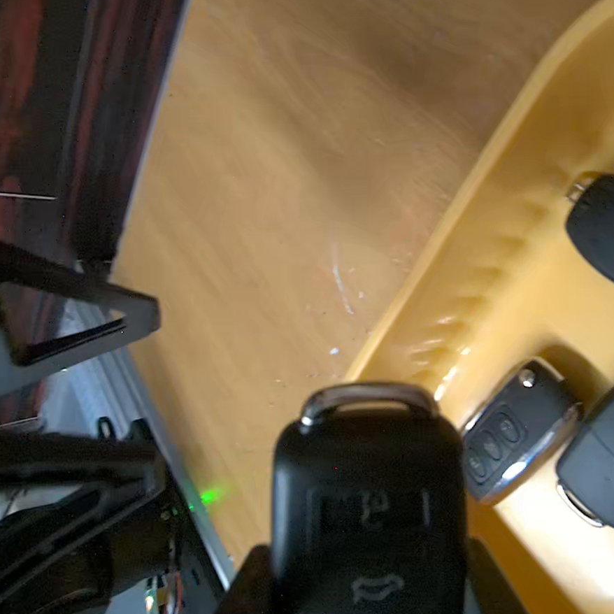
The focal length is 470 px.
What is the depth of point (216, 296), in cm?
37.9
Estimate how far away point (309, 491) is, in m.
0.071
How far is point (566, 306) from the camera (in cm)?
19.6
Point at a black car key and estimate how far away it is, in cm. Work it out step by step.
Location: (368, 524)
Edges: (270, 553), (466, 553)
Apparent span = 466 − 270 = 196 px
Actual span ≈ 3.1 cm
Distance from the camera = focal length × actual span ÷ apparent span = 470 × 3.1 ÷ 196 = 7.4 cm
